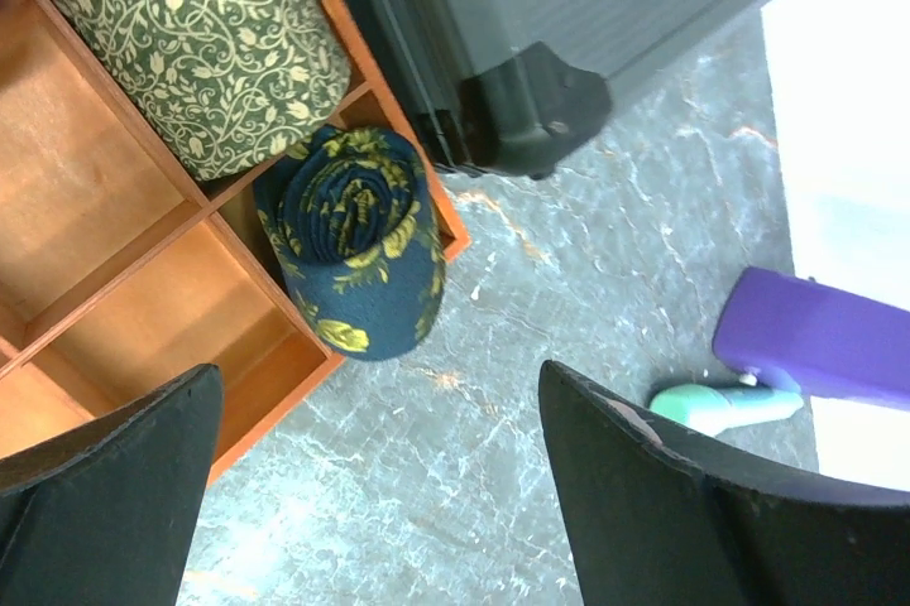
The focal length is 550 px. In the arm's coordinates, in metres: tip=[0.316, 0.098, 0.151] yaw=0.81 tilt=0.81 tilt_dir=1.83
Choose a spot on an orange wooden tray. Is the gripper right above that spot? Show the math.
Orange wooden tray: pixel (30, 177)
Going straight down, the gripper lands at: (245, 292)
Gap right in the picture ≈ -0.082 m
Gap up in the picture ≈ 0.054 m
Picture right, in the arm's axes = (cos(yaw), sin(yaw)) = (cos(0.81), sin(0.81)) = (0.689, 0.724)
Picture up, in the arm's axes = (-sin(yaw), cos(yaw)) = (-0.724, 0.689)
Move = gap right × picture right + gap up × picture up = -0.082 × (0.689, 0.724) + 0.054 × (-0.724, 0.689) = (-0.096, -0.022) m
Target = tip + move = (0.316, 0.098) + (-0.096, -0.022) = (0.220, 0.076) m
Distance to move = √((-0.096)² + (-0.022)²) = 0.098 m
Lined up (within 0.02 m)? 0.098 ≥ 0.02, so no
